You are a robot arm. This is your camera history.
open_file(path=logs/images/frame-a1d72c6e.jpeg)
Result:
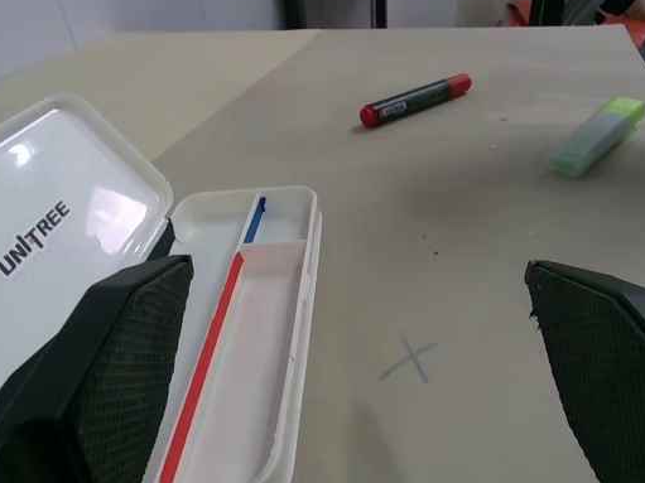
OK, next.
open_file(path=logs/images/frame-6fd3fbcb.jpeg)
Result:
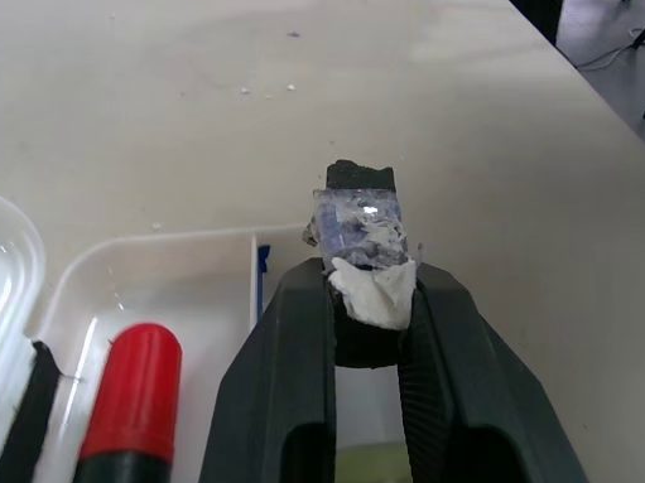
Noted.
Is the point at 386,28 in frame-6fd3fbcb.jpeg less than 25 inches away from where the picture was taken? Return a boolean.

true

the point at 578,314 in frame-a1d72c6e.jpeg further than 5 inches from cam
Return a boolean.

false

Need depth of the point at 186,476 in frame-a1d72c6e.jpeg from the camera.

approximately 6.7 inches

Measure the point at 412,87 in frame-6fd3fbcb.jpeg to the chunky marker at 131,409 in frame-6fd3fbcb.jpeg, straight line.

approximately 7.2 inches

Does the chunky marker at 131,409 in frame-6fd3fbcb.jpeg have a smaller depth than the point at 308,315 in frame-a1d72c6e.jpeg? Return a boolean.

true

